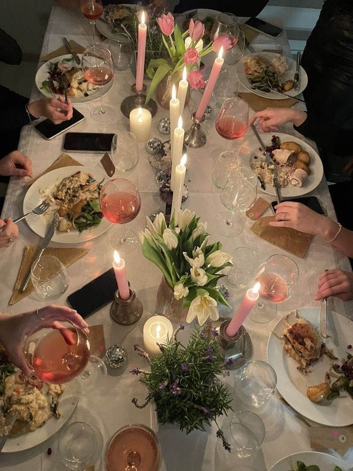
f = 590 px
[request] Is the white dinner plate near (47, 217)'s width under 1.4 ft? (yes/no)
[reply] Yes
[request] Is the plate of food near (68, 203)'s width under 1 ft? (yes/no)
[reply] Yes
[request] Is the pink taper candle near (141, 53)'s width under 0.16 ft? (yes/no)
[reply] Yes
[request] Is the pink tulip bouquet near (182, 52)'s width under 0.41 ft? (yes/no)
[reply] No
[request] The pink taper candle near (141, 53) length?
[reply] 0.8 ft
